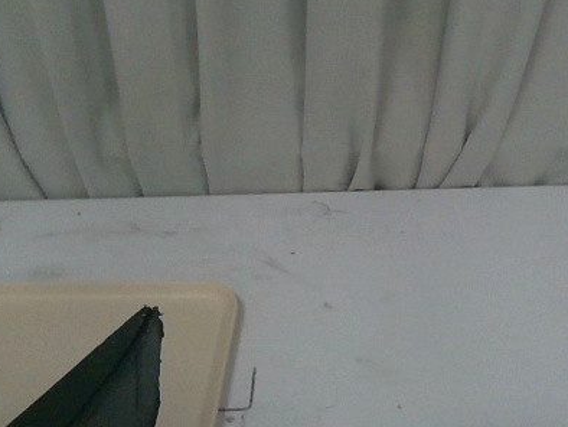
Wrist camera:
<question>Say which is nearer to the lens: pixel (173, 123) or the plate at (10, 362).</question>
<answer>the plate at (10, 362)</answer>
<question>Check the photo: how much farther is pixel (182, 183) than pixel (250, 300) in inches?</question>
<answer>4.8 inches</answer>
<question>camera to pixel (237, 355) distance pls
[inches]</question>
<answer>17.1 inches</answer>
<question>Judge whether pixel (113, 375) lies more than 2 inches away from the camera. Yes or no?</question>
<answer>yes</answer>
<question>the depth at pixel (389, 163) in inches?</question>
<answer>23.1 inches</answer>
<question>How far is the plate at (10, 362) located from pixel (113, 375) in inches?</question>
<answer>16.3 inches</answer>
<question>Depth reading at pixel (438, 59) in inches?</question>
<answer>20.0 inches</answer>
